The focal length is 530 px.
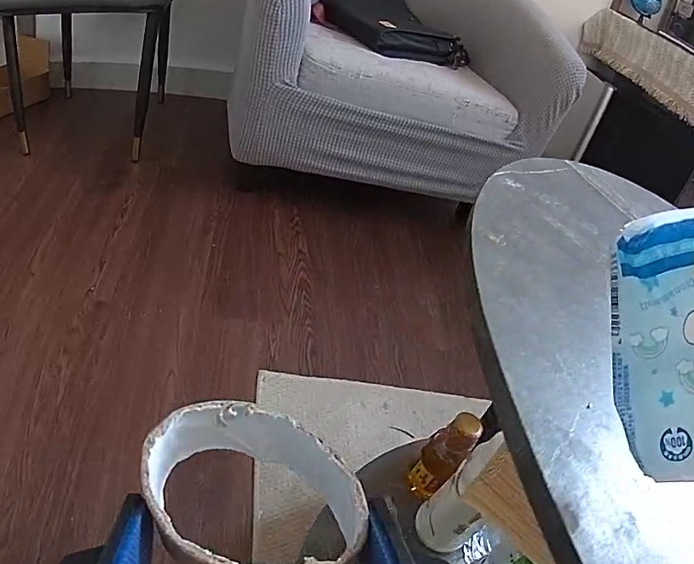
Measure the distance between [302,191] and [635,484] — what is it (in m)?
1.15

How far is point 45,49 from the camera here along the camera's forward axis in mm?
1288

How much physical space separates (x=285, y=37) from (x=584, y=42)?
3.822 feet

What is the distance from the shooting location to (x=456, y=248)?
49.32 inches

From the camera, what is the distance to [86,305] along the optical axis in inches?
31.85

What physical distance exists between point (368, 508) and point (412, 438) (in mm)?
713

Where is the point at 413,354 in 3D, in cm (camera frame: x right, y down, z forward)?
(12.0, 12.7, 93.1)

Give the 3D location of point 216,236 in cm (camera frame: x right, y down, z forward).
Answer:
(-25.9, -9.4, 103.1)

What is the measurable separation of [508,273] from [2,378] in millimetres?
735

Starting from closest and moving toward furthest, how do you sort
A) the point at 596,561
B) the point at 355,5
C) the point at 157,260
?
the point at 596,561, the point at 157,260, the point at 355,5

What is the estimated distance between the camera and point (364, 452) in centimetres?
74.1

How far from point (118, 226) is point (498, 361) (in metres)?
0.96

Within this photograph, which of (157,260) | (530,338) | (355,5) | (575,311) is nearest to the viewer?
(530,338)

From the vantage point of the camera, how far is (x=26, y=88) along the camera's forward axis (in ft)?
4.18

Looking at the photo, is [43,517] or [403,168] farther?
[403,168]

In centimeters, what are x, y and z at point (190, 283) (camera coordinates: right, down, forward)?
(-27.8, -0.1, 91.0)

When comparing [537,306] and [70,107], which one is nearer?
[537,306]

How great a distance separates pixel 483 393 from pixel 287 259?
17.83 inches

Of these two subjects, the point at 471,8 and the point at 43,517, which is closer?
the point at 43,517

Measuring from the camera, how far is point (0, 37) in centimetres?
184.4

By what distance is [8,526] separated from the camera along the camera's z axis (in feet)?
1.63

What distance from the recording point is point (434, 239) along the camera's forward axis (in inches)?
49.34

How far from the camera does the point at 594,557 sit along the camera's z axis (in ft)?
0.42
